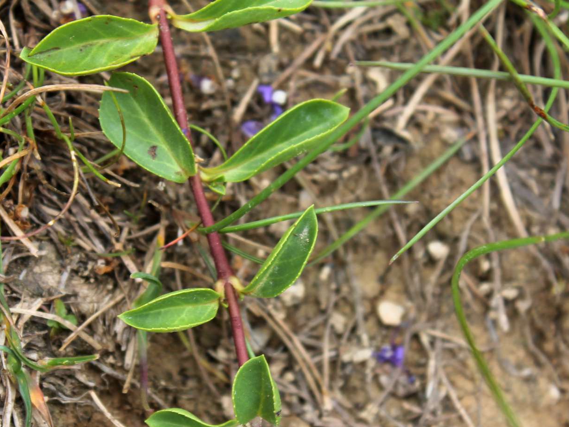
Q: I want to know how far the green leaf at (279, 139) is from the camera. Report lengths in mm. Reply in plain English.
A: Relative to the camera, the green leaf at (279, 139) sits at a depth of 151 millimeters.
Q: which one is more distant the surface at (25, 199) or the surface at (342, 64)
Reply in plain English.
A: Between the surface at (25, 199) and the surface at (342, 64), the more distant from the lens is the surface at (342, 64).
Q: How far does the surface at (193, 354) lie from the point of view of this shot, in mm? Reply in plain English.
A: The camera depth at the surface at (193, 354) is 172 millimeters.
